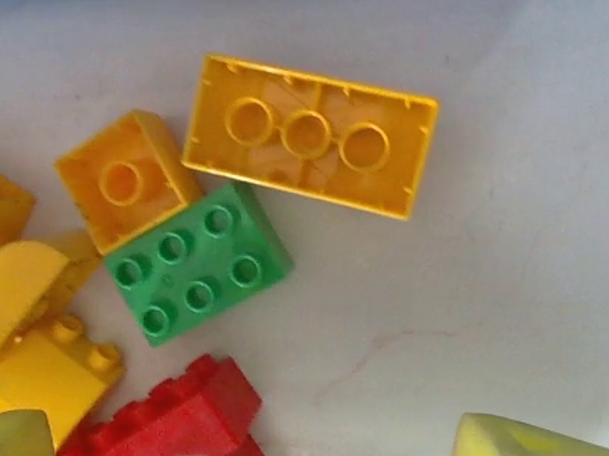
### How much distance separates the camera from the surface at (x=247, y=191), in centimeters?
Approximately 17.4 cm.

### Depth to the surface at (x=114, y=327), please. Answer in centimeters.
Approximately 19.3 cm.

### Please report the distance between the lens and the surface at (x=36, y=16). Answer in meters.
Approximately 0.184 m.

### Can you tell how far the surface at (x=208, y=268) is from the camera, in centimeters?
Approximately 16.5 cm.

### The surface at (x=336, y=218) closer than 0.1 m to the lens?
No.

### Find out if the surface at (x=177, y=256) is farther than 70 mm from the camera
Yes.

